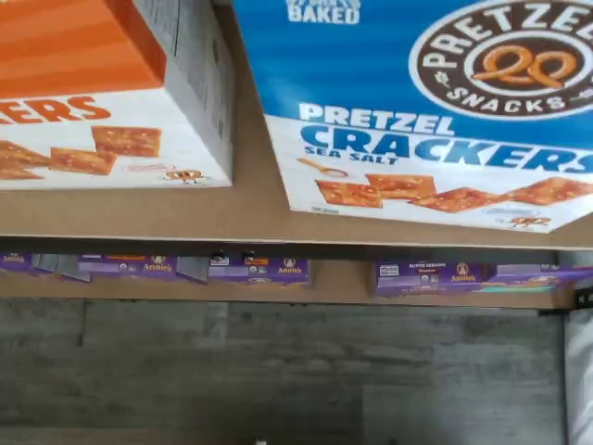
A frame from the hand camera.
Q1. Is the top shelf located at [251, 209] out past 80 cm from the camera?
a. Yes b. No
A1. b

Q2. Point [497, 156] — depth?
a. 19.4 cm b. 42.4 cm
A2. a

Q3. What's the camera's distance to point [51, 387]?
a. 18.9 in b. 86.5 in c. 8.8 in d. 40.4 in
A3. d

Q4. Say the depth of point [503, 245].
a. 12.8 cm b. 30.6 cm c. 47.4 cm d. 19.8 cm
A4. b

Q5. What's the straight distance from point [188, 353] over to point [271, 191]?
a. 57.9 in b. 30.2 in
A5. b

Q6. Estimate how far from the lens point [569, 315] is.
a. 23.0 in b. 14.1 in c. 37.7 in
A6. c

